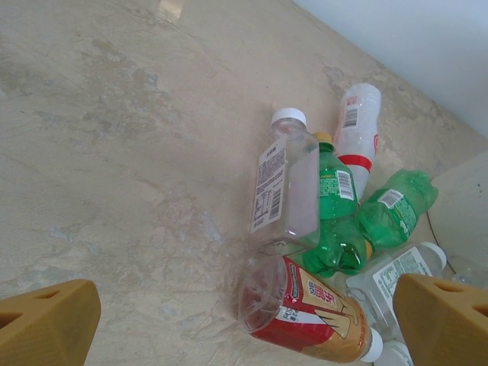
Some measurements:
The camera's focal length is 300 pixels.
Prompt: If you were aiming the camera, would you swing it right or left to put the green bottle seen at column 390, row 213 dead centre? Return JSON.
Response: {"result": "right"}

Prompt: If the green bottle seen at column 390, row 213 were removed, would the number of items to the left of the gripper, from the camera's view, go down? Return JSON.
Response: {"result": "no"}

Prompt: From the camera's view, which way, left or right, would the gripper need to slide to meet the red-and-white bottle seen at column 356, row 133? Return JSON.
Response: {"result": "right"}

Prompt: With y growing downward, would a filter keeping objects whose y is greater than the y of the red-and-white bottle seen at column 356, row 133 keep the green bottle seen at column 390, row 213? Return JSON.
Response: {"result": "yes"}

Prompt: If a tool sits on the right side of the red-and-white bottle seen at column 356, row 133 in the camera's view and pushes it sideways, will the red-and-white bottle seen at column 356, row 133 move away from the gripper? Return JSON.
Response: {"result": "no"}

